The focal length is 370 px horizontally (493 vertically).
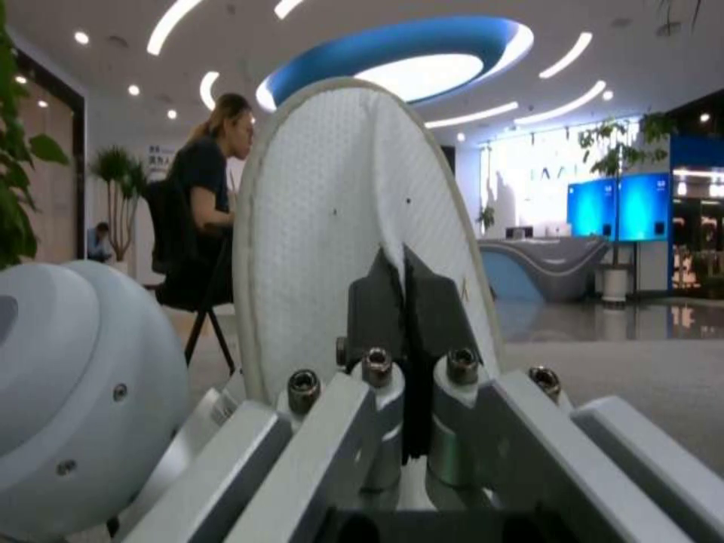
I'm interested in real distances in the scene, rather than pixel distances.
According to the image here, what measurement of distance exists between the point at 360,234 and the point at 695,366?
3.275 meters

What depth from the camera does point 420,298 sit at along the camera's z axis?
0.339 ft

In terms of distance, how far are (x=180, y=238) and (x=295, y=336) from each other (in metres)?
1.589

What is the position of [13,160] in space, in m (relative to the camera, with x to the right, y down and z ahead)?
(-2.521, -0.590, 2.594)

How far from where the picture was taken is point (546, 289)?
21.606ft

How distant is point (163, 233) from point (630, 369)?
285.3 centimetres

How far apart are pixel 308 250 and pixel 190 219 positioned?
1.564m

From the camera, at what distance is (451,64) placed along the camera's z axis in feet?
17.325

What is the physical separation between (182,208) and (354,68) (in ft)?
13.820

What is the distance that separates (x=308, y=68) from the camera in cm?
547.2

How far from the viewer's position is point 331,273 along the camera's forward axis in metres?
0.131

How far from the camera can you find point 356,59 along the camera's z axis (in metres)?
5.161

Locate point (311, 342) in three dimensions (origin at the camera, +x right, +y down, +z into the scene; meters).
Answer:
(-0.018, 0.019, 0.126)

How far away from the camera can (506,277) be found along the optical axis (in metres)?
6.618

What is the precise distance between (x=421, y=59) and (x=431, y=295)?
18.334ft

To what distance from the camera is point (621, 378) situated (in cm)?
220.1

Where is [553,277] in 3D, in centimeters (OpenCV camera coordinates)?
(339.8, 9.4, 657.2)

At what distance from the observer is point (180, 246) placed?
1.528 m
